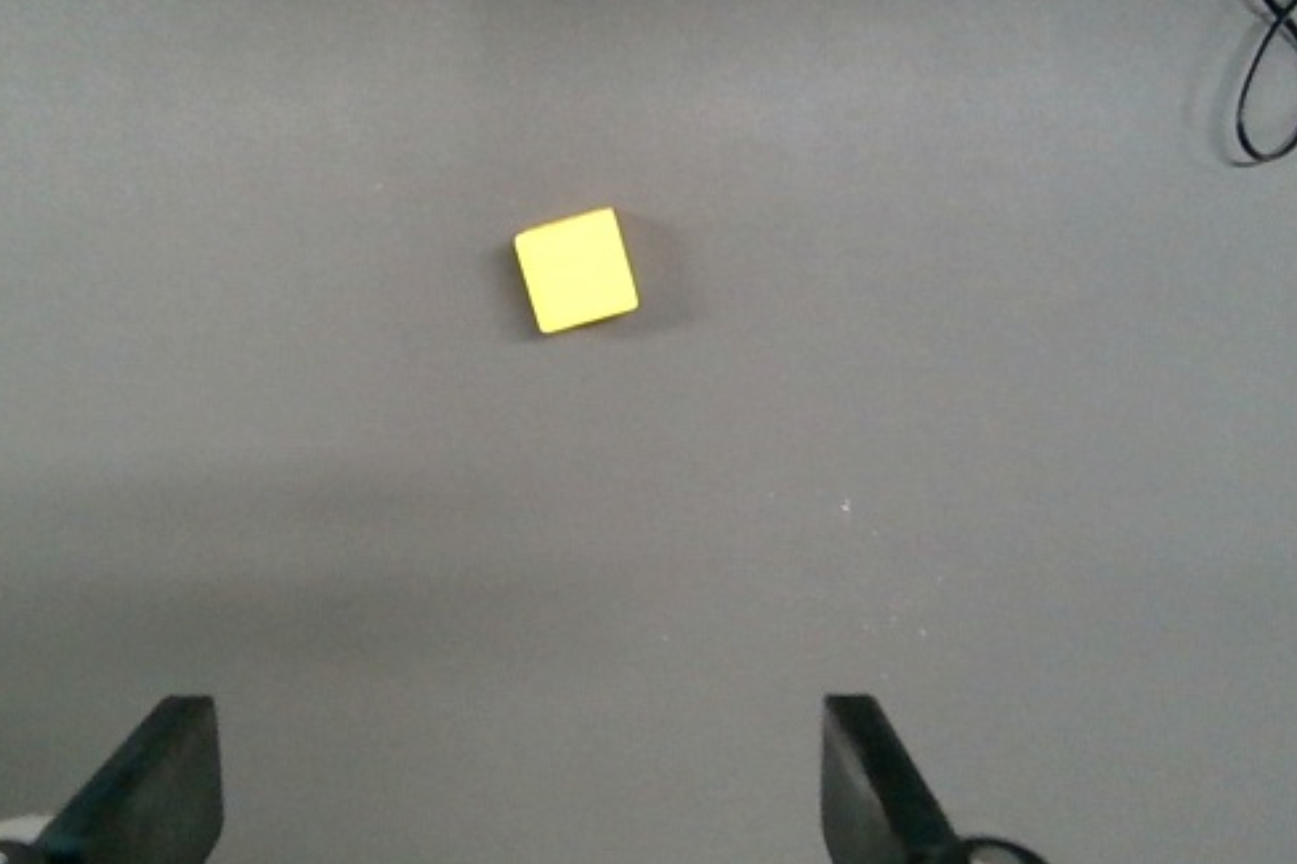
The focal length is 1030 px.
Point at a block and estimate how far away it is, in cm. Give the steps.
Pixel: (575, 264)
Edges: (562, 219), (592, 324)
Size in the image = √((592 - 562)² + (324 - 219)²) = 109 px
Actual size ≈ 5.3 cm
Distance from the camera = focal length × actual size / size in the image = 1030 × 5.3 / 109 = 50.1 cm
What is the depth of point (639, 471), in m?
0.570
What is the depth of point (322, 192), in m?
0.551
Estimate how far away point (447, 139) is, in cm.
54.3
